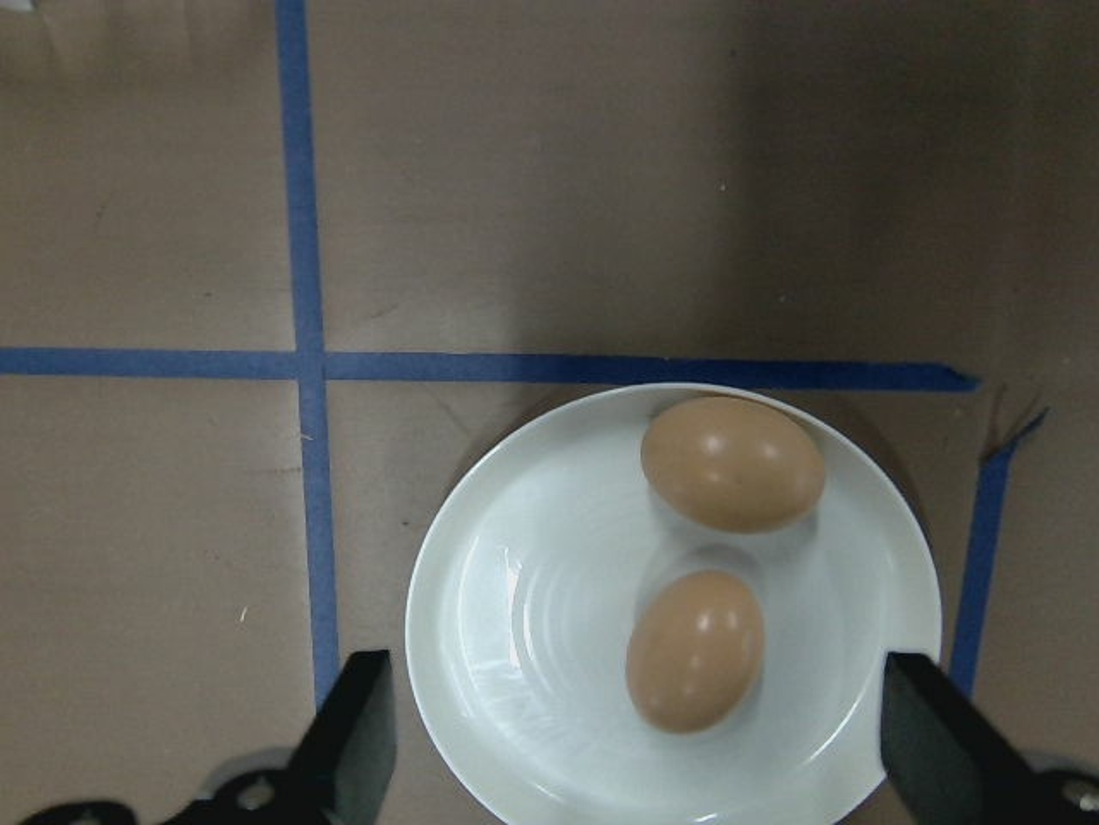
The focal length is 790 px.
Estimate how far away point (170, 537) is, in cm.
29.4
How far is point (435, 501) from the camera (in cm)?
28.6
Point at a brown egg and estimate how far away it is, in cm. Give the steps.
Pixel: (730, 463)
Endpoints: (643, 464), (823, 464)
Apparent size = 823 − 643 = 180 px
Physical size ≈ 5.5 cm
Depth = focal length × physical size ÷ apparent size = 790 × 5.5 ÷ 180 = 24.1 cm
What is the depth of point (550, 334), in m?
0.271
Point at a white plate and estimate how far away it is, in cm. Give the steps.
Pixel: (552, 545)
Endpoints: (407, 605), (938, 605)
Apparent size = 938 − 407 = 531 px
Physical size ≈ 18.2 cm
Depth = focal length × physical size ÷ apparent size = 790 × 18.2 ÷ 531 = 27.1 cm
